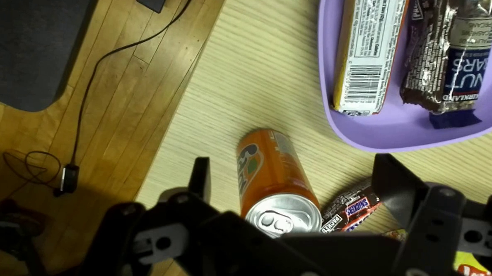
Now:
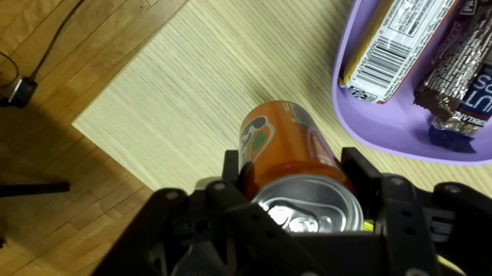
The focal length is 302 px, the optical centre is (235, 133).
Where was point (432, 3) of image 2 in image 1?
[383, 26]
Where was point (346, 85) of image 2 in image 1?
[339, 111]
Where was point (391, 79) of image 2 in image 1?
[375, 93]
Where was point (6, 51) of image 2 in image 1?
[44, 149]
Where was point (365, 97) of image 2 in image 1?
[359, 114]
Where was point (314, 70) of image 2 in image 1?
[309, 105]
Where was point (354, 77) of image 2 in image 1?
[343, 103]
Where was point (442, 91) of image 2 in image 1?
[422, 89]
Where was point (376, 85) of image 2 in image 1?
[365, 103]
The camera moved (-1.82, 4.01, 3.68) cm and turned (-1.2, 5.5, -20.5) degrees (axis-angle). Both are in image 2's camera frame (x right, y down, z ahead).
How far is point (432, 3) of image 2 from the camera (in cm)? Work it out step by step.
In image 1: (383, 26)
Lens distortion: small
Corrected for the turn = (383, 26) rotated by (1.2, -5.5, 20.5) degrees = (377, 75)
Disparity in y = 75 − 3 = 72 px
Pixels from centre = 75 − 133 = -58 px
Depth = (focal length × move down − pixels from centre × move ahead) / disparity = (302 × 4.01 − (-58) × 3.68) / 72 = (1211.02 − (-213.44)) / 72 = 1424.46 / 72 = 19.8 cm
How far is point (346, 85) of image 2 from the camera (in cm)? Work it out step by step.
In image 1: (339, 111)
Lens distortion: small
Corrected for the turn = (339, 111) rotated by (1.2, -5.5, 20.5) degrees = (310, 137)
Disparity in y = 137 − 85 = 52 px
Pixels from centre = 137 − 133 = 4 px
Depth = (focal length × move down − pixels from centre × move ahead) / disparity = (302 × 4.01 − 4 × 3.68) / 52 = (1211.02 − 14.72) / 52 = 1196.3 / 52 = 23.0 cm
